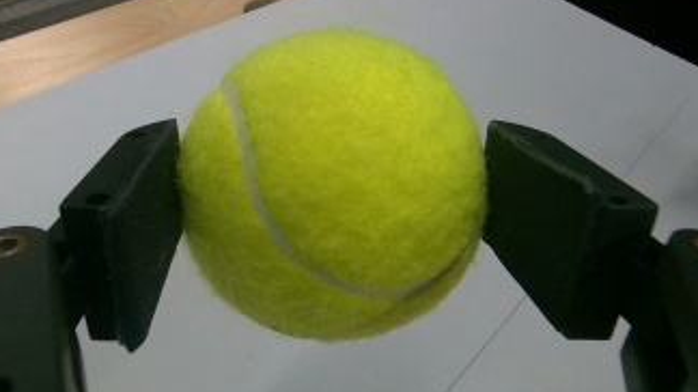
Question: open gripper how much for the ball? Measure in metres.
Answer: 0.067 m

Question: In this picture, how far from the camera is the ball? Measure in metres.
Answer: 0.088 m

